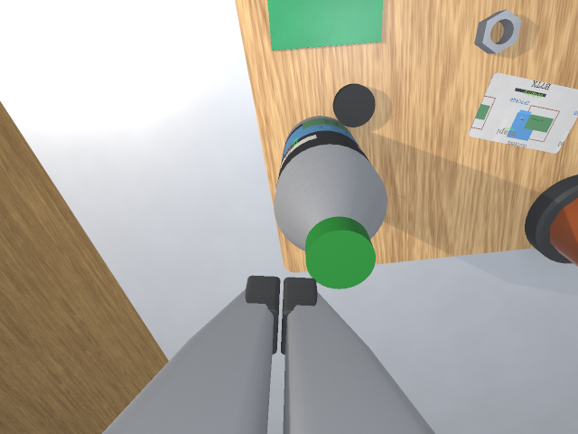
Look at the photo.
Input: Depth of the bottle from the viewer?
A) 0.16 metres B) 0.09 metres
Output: A
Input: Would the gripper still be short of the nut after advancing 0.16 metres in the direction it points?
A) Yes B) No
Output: A
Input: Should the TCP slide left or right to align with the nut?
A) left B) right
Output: B
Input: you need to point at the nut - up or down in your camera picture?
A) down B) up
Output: B
